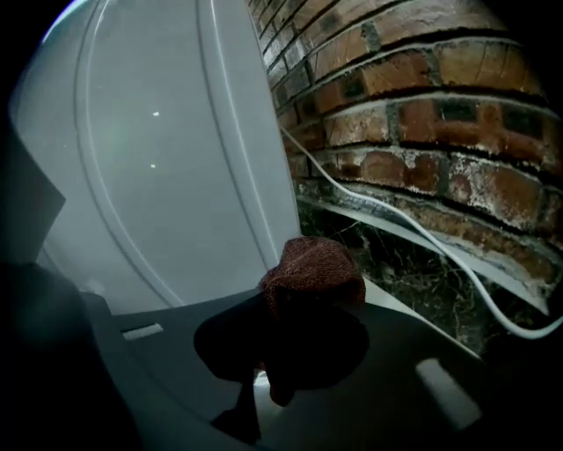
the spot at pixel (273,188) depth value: 8 centimeters
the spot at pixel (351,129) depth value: 16 centimeters
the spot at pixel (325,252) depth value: 10 centimeters
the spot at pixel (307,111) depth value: 21 centimeters
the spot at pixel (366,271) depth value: 22 centimeters
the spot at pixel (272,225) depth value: 9 centimeters
